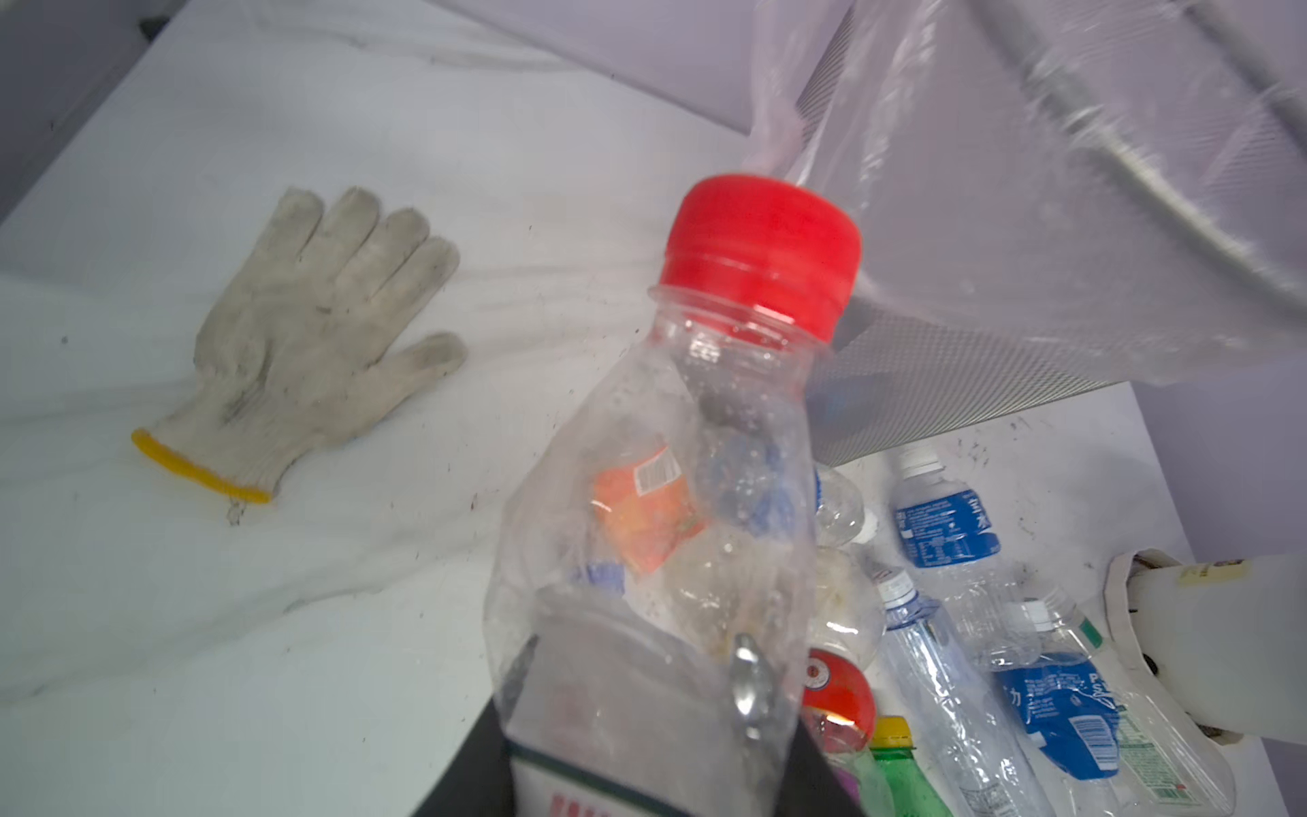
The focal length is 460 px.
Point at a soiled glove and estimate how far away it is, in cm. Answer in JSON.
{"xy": [312, 346], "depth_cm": 30.1}
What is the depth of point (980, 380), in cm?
22.6
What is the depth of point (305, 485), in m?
0.28
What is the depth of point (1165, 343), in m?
0.17
